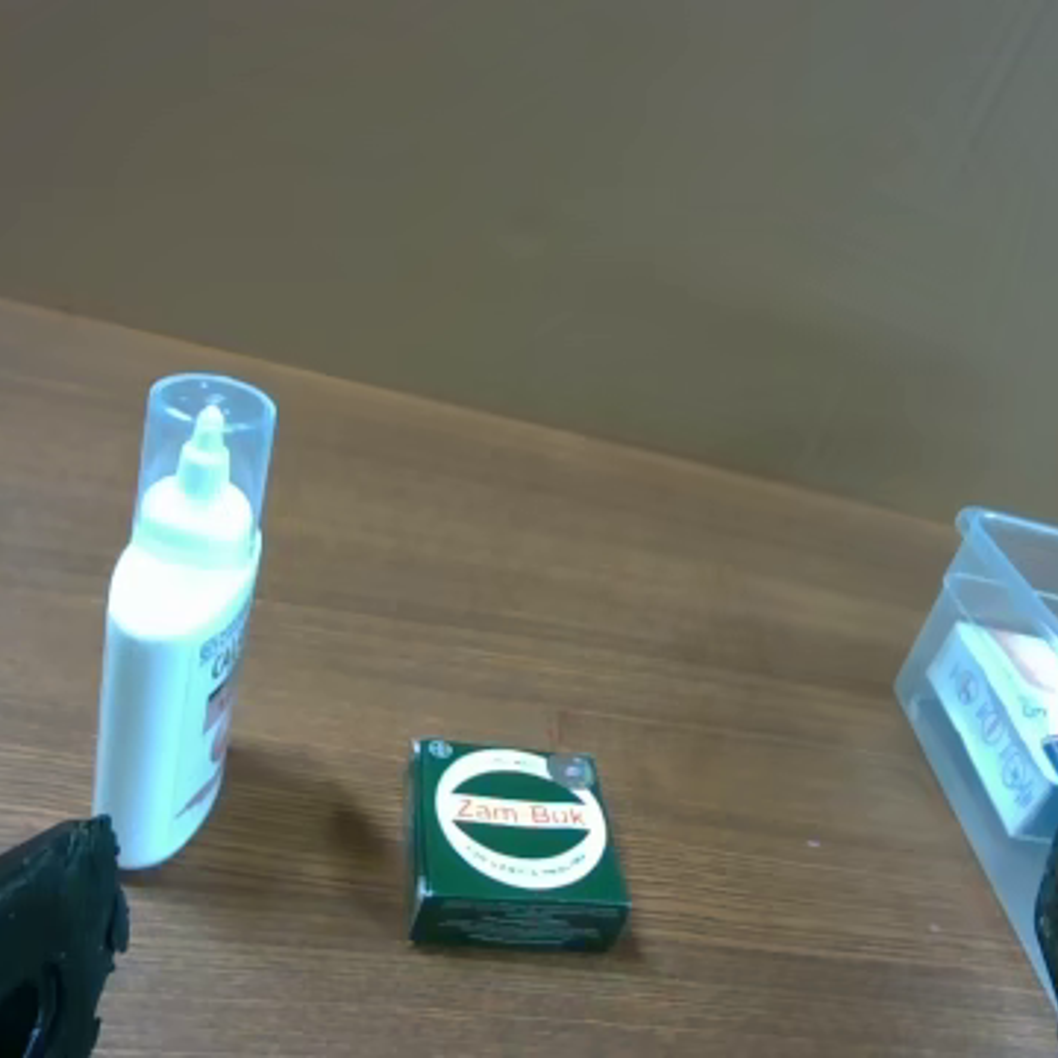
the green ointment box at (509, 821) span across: 62 mm
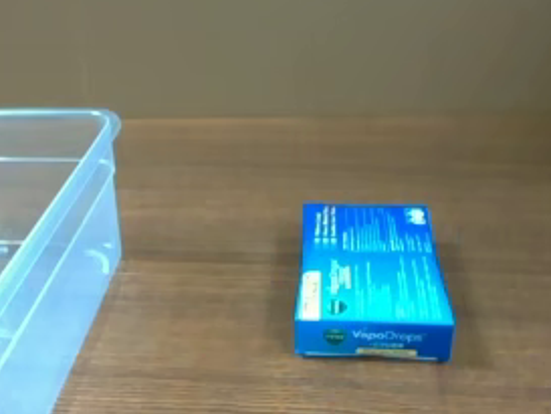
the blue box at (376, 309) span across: 78 mm
